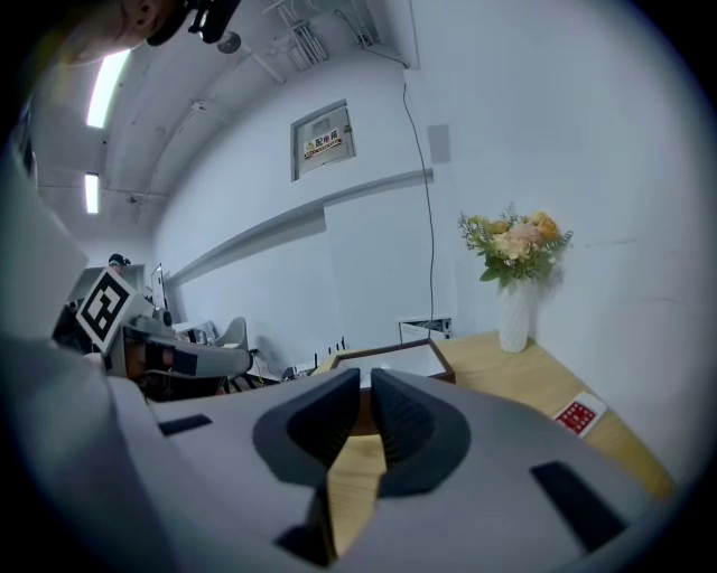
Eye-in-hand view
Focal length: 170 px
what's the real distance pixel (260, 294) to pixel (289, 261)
45.5 cm

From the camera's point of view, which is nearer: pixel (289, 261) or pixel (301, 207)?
pixel (301, 207)

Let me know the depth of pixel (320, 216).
109.5 cm

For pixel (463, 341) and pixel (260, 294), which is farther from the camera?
pixel (260, 294)

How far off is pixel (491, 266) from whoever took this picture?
30.0 cm

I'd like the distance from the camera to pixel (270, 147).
104.0 cm

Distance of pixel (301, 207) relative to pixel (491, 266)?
107.0 cm

